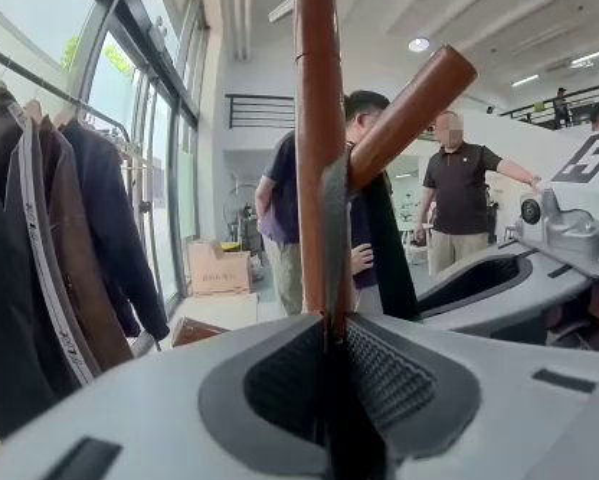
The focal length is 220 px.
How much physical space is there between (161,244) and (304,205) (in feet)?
8.30

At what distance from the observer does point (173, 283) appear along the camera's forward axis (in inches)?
96.40

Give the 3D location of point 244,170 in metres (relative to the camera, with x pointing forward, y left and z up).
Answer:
(4.803, 1.299, 1.561)

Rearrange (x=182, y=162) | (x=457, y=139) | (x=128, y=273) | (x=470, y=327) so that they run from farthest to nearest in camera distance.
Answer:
(x=182, y=162), (x=457, y=139), (x=128, y=273), (x=470, y=327)

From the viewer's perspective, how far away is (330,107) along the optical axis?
11.4 cm

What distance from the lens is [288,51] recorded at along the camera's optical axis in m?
3.94

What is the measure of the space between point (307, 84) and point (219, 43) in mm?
4702

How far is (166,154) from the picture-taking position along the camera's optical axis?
7.246 ft

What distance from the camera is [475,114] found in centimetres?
388.4

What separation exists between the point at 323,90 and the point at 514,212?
5.50 m

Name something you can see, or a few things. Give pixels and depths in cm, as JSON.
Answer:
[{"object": "peg", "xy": [419, 108], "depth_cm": 6.3}, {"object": "thin strap", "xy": [388, 263], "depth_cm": 11.1}]

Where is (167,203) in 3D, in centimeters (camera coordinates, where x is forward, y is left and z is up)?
(234.0, 152.9, 37.8)

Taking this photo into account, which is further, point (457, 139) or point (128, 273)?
point (457, 139)

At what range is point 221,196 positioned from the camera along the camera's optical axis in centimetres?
384.3

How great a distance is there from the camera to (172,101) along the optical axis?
2.15 m

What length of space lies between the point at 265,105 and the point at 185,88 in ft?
7.78

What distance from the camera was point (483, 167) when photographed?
42.75 inches

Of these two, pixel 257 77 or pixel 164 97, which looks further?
pixel 257 77
